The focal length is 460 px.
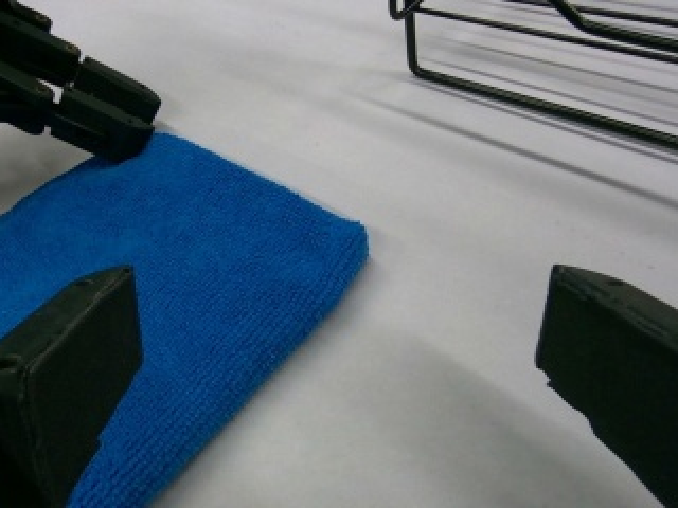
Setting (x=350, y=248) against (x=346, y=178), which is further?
(x=346, y=178)

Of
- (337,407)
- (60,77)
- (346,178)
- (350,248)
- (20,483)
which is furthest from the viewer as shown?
(60,77)

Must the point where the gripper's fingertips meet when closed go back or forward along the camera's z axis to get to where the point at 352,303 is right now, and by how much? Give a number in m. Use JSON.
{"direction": "forward", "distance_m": 0.048}

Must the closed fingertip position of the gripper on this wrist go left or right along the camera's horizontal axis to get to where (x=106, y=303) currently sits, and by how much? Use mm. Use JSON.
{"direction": "left", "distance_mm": 38}

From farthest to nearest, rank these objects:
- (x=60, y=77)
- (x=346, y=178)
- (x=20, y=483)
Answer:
(x=60, y=77)
(x=346, y=178)
(x=20, y=483)

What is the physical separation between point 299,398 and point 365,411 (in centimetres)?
2.1

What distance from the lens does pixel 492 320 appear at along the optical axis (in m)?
0.150

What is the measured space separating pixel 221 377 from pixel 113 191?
10.8 centimetres

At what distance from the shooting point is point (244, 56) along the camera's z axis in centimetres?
26.8

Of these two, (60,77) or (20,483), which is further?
(60,77)

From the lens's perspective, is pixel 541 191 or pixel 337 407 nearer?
pixel 337 407

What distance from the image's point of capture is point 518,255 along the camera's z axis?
0.163 m

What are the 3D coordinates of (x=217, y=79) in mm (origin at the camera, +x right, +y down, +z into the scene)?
(-70, -101, 259)

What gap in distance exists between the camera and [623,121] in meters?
0.190

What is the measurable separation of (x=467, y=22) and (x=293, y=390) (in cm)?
20.7

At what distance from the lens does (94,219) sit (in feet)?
0.619

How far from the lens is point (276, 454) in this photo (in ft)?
0.440

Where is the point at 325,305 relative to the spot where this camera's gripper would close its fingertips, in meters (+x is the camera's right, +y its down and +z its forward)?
(-0.003, 0.009, 0.042)

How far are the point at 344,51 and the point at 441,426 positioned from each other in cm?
20.1

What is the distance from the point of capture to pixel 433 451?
129 mm

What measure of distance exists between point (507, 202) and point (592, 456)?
0.088 m

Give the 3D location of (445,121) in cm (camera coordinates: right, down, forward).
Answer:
(4.6, -5.8, 20.7)

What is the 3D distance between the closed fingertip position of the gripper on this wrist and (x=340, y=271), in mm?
47

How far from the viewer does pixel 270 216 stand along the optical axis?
0.174 meters

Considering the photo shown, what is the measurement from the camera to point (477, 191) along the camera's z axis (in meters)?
0.181

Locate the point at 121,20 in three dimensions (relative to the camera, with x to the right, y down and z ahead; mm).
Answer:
(-162, -175, 328)

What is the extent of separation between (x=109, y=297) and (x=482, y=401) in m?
0.106
